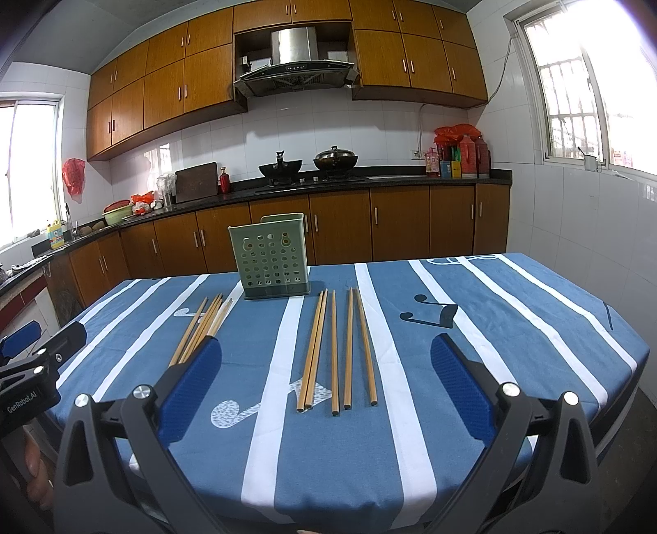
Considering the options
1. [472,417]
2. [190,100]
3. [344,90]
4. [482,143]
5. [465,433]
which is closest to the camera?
[472,417]

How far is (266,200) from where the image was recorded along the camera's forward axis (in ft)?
4.955

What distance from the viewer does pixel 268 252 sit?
442mm

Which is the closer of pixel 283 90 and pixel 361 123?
pixel 283 90

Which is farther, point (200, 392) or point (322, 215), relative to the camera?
point (322, 215)

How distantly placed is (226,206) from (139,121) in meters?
1.210

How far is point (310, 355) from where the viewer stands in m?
0.306

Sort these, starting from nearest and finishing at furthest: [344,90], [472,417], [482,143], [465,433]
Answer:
[472,417] < [465,433] < [482,143] < [344,90]

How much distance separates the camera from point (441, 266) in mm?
552

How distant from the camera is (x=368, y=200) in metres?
1.550

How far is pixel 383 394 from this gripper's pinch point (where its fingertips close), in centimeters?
16.1

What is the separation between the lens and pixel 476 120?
173.3 centimetres

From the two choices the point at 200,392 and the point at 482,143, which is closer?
the point at 200,392

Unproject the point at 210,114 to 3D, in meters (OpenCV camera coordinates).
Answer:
(-0.950, -1.240, 1.607)

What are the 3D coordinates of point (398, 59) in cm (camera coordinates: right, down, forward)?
(53.1, -156.5, 136.0)

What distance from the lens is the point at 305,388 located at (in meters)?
0.255

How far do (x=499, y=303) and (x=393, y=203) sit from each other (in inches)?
50.89

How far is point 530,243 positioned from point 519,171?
55.3 cm

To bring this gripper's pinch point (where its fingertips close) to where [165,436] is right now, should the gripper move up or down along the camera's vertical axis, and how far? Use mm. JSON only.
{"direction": "down", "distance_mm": 18}

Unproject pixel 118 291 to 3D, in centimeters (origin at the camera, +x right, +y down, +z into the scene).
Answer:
(-60.8, 6.8, 54.5)

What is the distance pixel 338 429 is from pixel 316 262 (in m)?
1.487

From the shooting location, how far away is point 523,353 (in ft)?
0.814

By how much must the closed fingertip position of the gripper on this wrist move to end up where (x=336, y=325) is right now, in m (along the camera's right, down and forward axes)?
(0.013, 0.050, 0.244)

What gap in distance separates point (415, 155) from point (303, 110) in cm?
104.2

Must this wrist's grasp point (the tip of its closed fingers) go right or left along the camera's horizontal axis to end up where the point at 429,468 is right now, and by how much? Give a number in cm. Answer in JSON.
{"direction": "right", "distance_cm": 8.6}

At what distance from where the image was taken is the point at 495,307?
0.361 metres

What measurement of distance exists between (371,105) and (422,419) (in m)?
2.248
